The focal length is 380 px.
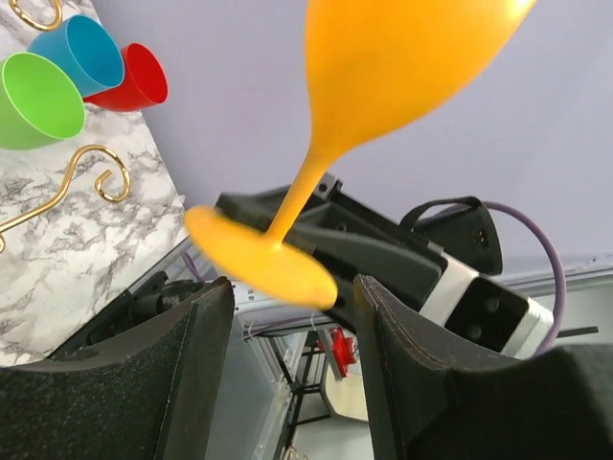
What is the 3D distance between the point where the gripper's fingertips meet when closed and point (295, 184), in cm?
4.1

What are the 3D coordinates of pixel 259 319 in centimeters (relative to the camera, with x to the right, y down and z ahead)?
(-12.8, 21.2, 94.5)

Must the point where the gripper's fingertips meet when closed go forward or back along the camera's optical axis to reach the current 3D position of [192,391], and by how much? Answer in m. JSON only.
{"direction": "back", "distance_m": 0.054}

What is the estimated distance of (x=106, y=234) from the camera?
0.605 meters

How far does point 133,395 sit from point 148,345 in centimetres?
1.6

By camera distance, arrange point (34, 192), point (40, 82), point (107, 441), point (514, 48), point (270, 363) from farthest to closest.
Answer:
1. point (270, 363)
2. point (514, 48)
3. point (34, 192)
4. point (40, 82)
5. point (107, 441)

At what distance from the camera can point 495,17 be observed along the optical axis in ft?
0.370

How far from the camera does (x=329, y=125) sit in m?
0.141

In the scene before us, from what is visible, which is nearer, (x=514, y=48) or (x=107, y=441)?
(x=107, y=441)

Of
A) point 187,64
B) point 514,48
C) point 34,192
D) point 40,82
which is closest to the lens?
point 40,82

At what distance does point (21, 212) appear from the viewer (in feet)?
1.580

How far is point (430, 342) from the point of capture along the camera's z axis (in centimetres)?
8.0

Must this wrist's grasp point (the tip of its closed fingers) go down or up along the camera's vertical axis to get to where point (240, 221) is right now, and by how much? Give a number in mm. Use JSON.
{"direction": "up", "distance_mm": 24}

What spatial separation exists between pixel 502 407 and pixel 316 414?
3.081 metres

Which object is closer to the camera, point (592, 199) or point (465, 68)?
point (465, 68)

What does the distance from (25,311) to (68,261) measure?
91 millimetres

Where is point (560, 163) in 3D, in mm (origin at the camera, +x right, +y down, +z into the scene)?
(446, -127, 661)

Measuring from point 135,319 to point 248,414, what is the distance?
1.399 feet

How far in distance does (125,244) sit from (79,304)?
0.134 m

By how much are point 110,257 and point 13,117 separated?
0.306m

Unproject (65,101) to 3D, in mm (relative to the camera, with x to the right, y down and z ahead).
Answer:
(-263, -144, 400)

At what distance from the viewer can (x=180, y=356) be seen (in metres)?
0.087

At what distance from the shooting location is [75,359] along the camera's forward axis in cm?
6.9

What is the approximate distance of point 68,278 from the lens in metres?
0.524

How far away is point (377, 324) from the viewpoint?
0.099m

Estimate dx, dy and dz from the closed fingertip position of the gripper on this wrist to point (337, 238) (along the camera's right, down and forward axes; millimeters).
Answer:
(21, -17, 43)

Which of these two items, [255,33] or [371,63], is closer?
[371,63]
